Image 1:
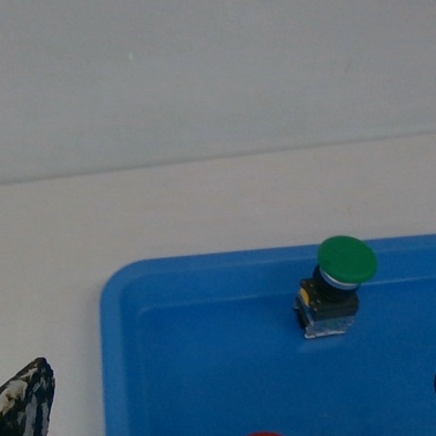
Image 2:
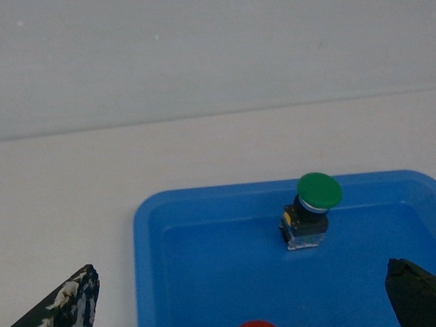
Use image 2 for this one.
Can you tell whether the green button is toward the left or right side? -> Right
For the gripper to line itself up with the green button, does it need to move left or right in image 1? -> Right
